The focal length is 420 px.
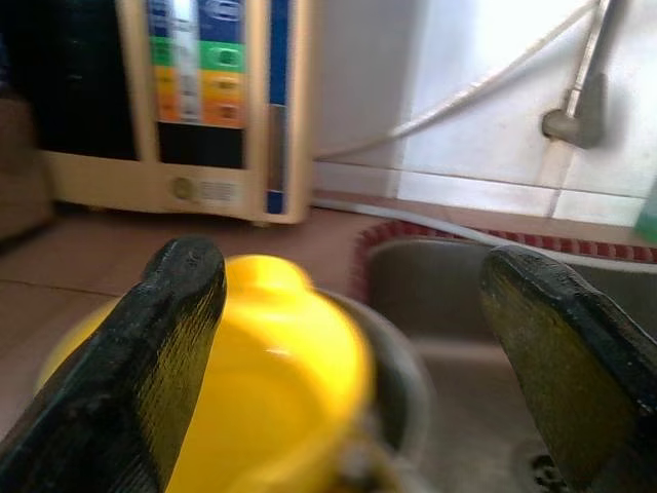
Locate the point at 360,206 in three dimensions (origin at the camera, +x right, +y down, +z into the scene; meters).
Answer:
(0.031, -0.041, 0.447)

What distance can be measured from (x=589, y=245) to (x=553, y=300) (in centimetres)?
44.1

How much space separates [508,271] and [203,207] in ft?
0.97

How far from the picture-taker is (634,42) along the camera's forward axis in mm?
430

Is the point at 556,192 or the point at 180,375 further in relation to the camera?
the point at 556,192

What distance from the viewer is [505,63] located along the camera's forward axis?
0.43m

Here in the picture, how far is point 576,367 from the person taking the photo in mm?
68

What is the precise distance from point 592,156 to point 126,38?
0.49 meters

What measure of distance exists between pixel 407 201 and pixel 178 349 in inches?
17.95

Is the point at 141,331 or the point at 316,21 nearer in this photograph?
the point at 141,331

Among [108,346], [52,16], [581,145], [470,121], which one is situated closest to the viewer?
[108,346]

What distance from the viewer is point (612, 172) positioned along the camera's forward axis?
19.10 inches

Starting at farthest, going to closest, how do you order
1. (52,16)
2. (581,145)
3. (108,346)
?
(581,145) → (52,16) → (108,346)

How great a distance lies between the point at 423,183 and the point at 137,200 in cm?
31.6

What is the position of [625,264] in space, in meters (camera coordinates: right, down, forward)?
(0.306, 0.021, 0.428)

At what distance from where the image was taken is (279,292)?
20.7 cm

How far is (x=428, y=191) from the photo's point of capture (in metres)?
0.50

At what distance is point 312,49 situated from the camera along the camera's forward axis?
0.31m

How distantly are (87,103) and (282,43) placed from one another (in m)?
0.15

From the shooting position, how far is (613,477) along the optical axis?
0.206ft

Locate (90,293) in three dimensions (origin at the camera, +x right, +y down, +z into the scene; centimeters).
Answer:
(-16.1, 3.2, 27.5)

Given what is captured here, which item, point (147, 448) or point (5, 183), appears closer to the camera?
point (147, 448)

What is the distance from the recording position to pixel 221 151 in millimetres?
326
